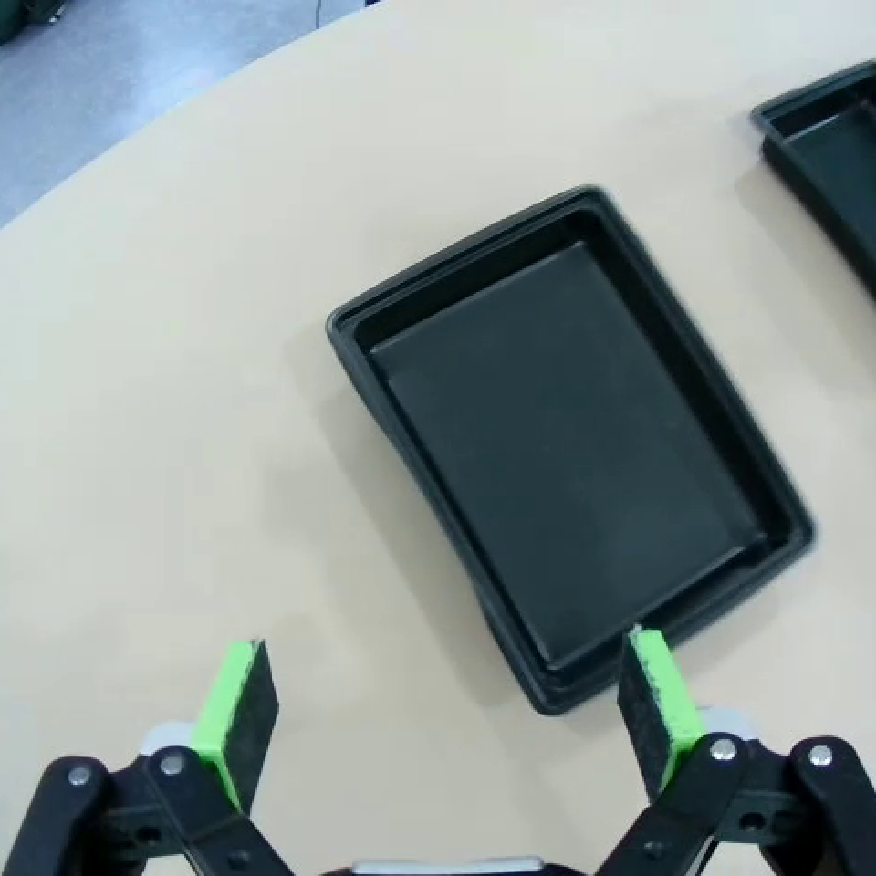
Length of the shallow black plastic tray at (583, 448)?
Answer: 0.188 metres.
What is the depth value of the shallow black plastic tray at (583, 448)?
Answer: 0.287 metres.
